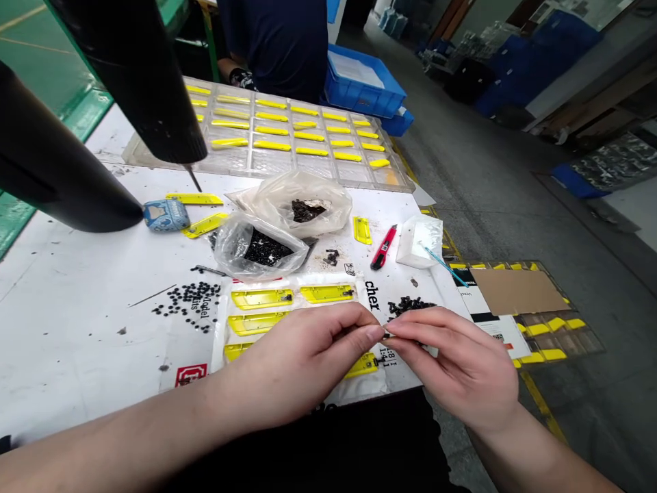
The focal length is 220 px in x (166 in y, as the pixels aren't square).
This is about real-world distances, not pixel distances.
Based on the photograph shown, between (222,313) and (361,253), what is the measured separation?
0.236 metres

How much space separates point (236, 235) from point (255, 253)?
43 millimetres

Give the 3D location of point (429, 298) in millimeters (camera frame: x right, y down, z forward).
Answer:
(171, 117, 355)

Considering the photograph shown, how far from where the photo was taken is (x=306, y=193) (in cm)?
40.6

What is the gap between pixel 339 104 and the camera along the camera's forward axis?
1216 mm

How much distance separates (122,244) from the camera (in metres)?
0.297

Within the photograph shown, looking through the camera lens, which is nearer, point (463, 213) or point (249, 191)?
point (249, 191)

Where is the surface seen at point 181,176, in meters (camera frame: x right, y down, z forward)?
(-0.248, -0.156, 0.380)

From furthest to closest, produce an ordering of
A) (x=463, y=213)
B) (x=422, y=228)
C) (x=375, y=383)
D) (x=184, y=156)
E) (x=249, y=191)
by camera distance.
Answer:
(x=463, y=213) > (x=422, y=228) > (x=249, y=191) > (x=375, y=383) > (x=184, y=156)

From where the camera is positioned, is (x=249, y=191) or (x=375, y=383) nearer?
(x=375, y=383)

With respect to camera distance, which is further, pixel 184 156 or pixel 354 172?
pixel 354 172

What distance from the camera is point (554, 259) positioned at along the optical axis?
1866 mm

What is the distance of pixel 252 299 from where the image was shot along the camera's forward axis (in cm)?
28.8

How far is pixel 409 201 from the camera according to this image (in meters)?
0.487

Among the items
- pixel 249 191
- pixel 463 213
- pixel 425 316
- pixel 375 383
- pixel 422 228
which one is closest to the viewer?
pixel 425 316

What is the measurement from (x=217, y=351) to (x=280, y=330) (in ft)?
0.448

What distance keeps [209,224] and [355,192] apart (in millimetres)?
290

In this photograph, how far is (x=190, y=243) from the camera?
1.030 feet

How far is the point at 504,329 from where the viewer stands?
58.6 centimetres

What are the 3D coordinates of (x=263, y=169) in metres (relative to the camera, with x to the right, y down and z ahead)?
(-0.127, -0.203, 0.437)

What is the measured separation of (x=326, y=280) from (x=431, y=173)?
7.004ft

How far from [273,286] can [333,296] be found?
3.48 inches

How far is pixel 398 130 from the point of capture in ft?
4.945
